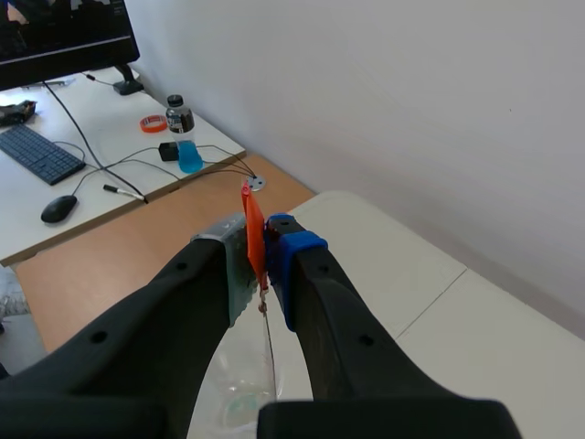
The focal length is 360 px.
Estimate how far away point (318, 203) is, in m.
0.646
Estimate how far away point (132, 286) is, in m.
0.772
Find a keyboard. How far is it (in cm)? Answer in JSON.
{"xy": [41, 154], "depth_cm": 109.7}
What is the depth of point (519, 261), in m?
0.631
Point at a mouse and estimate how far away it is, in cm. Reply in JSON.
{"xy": [58, 208], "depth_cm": 91.0}
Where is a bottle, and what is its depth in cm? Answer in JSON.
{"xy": [184, 137], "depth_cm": 100.3}
